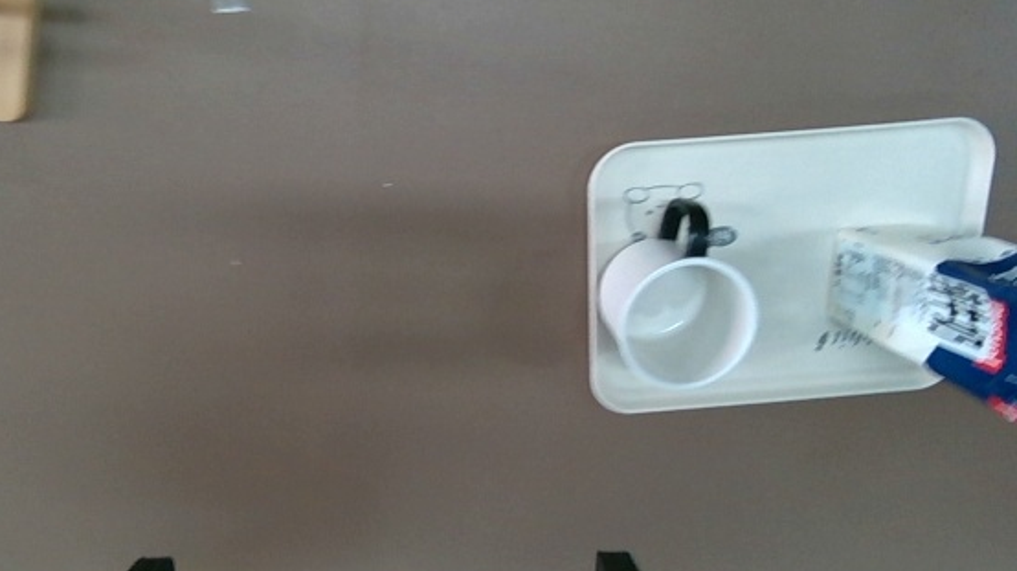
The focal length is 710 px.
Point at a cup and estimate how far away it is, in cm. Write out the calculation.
Location: (680, 313)
Endpoints: (638, 242), (720, 377)
Size in pixels = sqrt((720 - 638)^2 + (377 - 242)^2) = 158 px
Physical size: about 11.9 cm
Distance from the camera = focal length * physical size / size in pixels = 710 * 11.9 / 158 = 53.5 cm
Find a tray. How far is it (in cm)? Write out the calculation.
Location: (786, 188)
Endpoints: (782, 133), (802, 396)
Size in pixels = sqrt((802 - 782)^2 + (396 - 133)^2) = 264 px
Physical size: about 21.7 cm
Distance from the camera = focal length * physical size / size in pixels = 710 * 21.7 / 264 = 58.4 cm
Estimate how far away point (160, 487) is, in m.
0.601
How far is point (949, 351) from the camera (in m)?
0.448
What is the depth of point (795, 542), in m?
0.634
